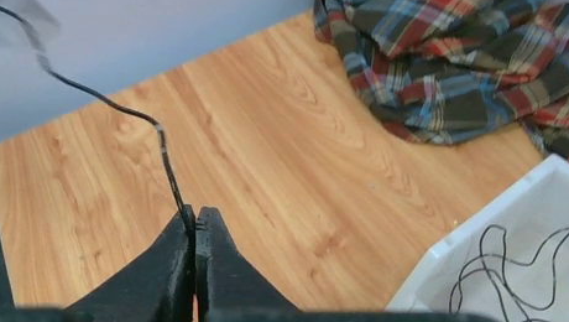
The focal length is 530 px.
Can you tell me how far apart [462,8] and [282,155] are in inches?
10.36

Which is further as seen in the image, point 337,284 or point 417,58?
point 417,58

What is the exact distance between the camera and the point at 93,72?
26.46 inches

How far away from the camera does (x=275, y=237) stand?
0.509 metres

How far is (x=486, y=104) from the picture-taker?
1.867ft

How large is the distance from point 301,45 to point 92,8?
26.5 cm

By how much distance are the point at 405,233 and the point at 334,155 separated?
11.3 cm

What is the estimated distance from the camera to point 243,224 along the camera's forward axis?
519 millimetres

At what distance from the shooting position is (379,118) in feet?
1.941

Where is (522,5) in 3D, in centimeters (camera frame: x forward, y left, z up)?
(64.6, -27.4, 18.1)

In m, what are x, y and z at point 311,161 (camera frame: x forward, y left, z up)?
(0.566, -0.026, 0.000)

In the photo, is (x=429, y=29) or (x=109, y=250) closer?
(x=109, y=250)

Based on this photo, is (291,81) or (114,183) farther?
(291,81)

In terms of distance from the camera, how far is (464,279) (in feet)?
1.502

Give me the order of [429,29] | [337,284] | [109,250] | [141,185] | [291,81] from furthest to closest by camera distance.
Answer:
[291,81]
[429,29]
[141,185]
[109,250]
[337,284]

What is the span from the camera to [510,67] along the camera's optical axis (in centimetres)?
58.8

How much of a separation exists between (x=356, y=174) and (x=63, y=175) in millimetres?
320

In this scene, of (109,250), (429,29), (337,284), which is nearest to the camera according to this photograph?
(337,284)

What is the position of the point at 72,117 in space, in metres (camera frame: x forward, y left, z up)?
(0.633, 0.263, 0.054)

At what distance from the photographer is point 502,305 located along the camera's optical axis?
1.482 ft

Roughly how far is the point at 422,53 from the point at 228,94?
8.95 inches

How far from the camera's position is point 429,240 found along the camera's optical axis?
0.498 meters

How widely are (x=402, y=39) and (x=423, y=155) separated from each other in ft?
0.449
